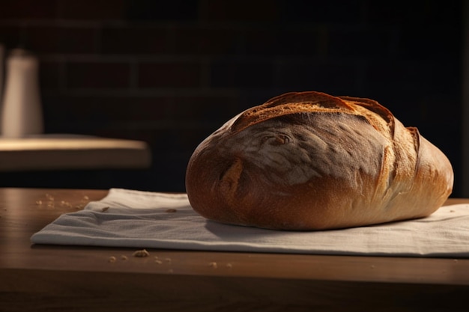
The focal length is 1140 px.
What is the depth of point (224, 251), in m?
1.058
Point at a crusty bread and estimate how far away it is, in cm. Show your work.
Position in the image: (316, 167)
Edges: (188, 167), (451, 167)
Apparent size = 451 - 188 = 263 px
Physical size ≈ 26.0 cm
Distance = focal length × physical size / apparent size = 1140 × 26.0 / 263 = 112.7 cm
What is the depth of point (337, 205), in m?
1.105
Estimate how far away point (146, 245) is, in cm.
106.5
